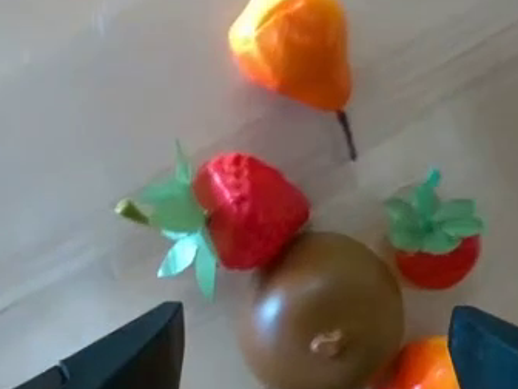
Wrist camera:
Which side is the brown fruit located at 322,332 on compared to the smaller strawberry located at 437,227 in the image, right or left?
Left
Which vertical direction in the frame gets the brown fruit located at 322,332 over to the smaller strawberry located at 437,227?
Up
